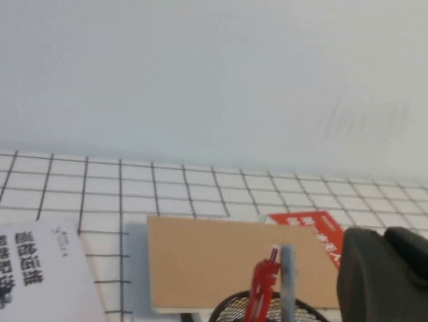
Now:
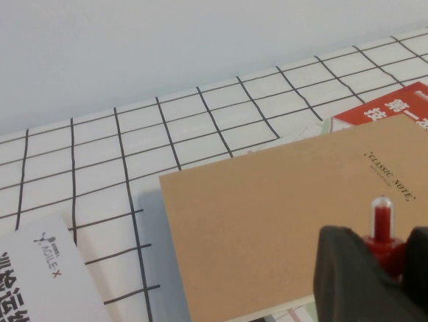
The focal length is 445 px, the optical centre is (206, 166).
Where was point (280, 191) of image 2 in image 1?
[222, 247]
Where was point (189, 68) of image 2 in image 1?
[182, 150]
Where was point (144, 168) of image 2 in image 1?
[133, 207]
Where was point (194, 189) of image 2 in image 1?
[169, 230]
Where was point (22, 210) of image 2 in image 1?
[42, 209]
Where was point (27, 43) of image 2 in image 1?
[82, 99]
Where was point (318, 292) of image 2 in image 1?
on the gripper
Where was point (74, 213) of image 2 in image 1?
[80, 221]
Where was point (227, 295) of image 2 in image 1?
[177, 294]
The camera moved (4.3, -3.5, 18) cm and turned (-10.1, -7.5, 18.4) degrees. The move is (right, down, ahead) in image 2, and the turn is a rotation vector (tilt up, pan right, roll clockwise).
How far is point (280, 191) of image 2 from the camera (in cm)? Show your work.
Match in image 1: (222, 247)
Lens distortion: small
With the camera's turn undone = (222, 247) rotated by (10.1, 7.5, -18.4) degrees = (292, 151)
Parallax in y = 151 − 191 = -40 px
Pixels from centre = 151 − 166 = -15 px
Depth = (focal length × move down − pixels from centre × move ahead) ÷ parallax = (445 × (-3.5) − (-15) × 18) ÷ (-40) = (-1557.5 − (-270)) ÷ (-40) = -1287.5 ÷ (-40) = 32.2 cm
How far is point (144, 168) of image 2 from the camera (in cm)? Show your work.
Match in image 1: (133, 207)
Lens distortion: small
With the camera's turn undone = (133, 207) rotated by (10.1, 7.5, -18.4) degrees = (195, 141)
Parallax in x = 195 − 144 = 51 px
Pixels from centre = 195 − 206 = -11 px
Depth = (focal length × move right − pixels from centre × move ahead) ÷ parallax = (445 × 4.3 − (-11) × 18) ÷ 51 = (1913.5 − (-198)) ÷ 51 = 2111.5 ÷ 51 = 41.4 cm
